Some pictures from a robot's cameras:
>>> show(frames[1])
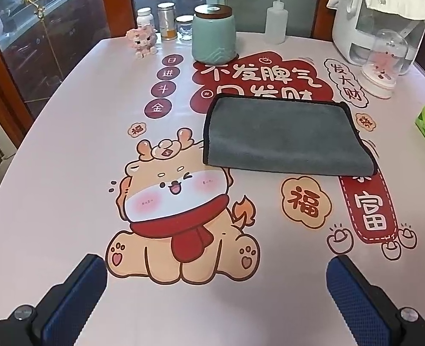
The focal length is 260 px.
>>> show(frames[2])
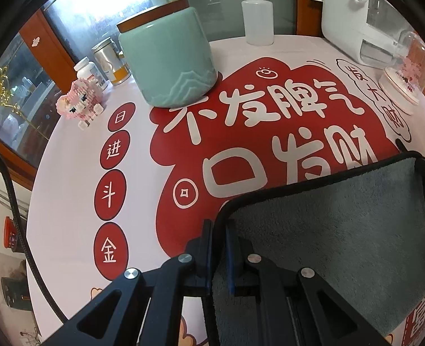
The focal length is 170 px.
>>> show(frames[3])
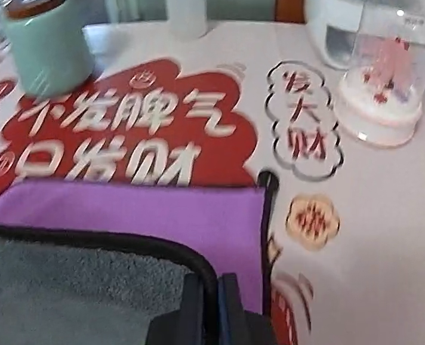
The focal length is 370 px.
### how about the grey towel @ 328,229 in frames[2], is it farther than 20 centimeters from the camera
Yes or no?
no

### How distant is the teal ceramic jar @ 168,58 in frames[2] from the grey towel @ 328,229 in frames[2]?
Close to 22 centimeters.

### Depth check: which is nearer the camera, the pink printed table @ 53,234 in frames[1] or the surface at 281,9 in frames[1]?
The pink printed table @ 53,234 in frames[1] is nearer the lens.

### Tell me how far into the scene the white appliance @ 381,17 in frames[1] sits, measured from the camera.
It's about 51 centimeters away.

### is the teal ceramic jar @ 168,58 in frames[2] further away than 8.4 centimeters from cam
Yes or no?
yes

